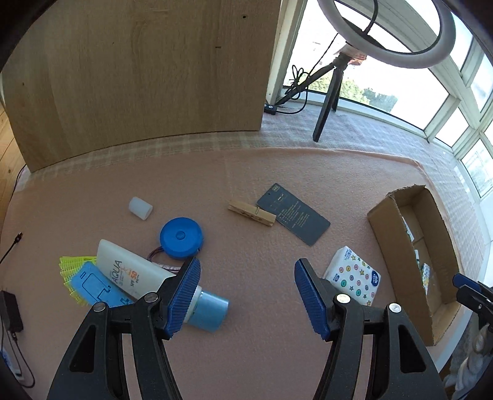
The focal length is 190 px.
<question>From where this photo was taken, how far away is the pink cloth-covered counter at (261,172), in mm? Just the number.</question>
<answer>271</answer>
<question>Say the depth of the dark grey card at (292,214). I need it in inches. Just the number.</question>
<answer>9.6</answer>
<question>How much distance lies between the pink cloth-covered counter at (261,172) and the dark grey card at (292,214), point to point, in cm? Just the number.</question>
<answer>7.7</answer>
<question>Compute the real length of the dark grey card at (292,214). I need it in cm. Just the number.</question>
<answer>9.4</answer>
